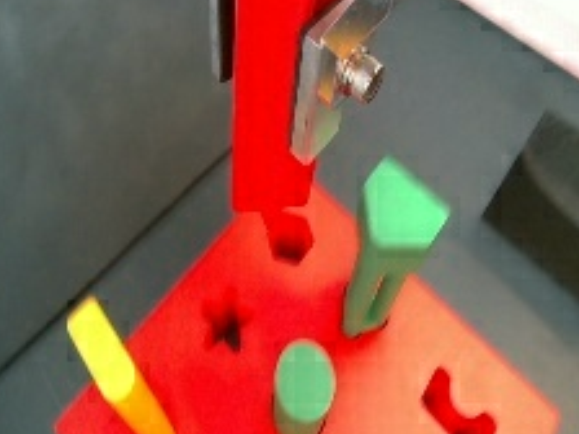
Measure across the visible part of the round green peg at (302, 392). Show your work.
Actual size ≈ 3.2 cm
Edge pixels: (275, 392), (334, 392)
Size in the image = 334 - 275 = 59 px
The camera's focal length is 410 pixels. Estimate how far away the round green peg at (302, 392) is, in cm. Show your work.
Depth = focal length * actual size / size in the image = 410 * 3.2 / 59 = 22.2 cm
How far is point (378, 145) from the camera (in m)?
0.42
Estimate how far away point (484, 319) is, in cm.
33.5
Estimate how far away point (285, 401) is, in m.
0.22
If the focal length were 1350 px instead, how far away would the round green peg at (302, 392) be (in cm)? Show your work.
Depth = focal length * actual size / size in the image = 1350 * 3.2 / 59 = 73.2 cm
